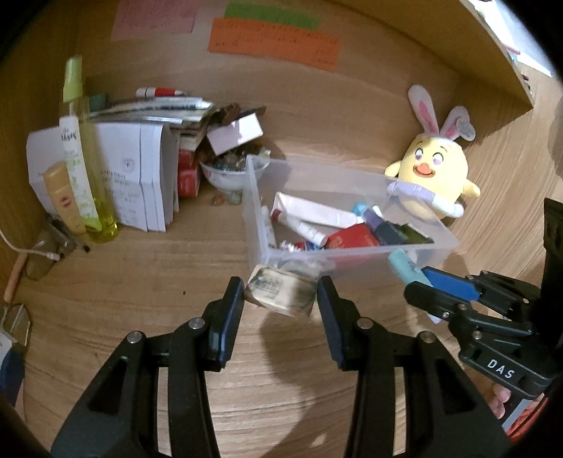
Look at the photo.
[request] Would the spot at (359, 135) be farther from the viewpoint than the blurred tape roll at (280, 294)?
[reply] yes
[request] I'd like to know how much farther the spot at (336, 101) is than the spot at (187, 345) from where the camera is. Give it in cm. Digits only.
[reply] 26.3
[request] depth from camera for the spot at (368, 72)
Give it in cm. Digits only.
[reply] 29.2
[request] Less than 10 centimeters from the camera: is that where the spot at (443, 267) is?
[reply] no
[request] Can you tell how far the spot at (346, 227) is from the camera, in cm? Digits only.
[reply] 29.2
[request] I need the actual distance from the blurred tape roll at (280, 294) to the spot at (186, 242), not the on-screen one. Give it in cm. Digits only.
[reply] 16.5
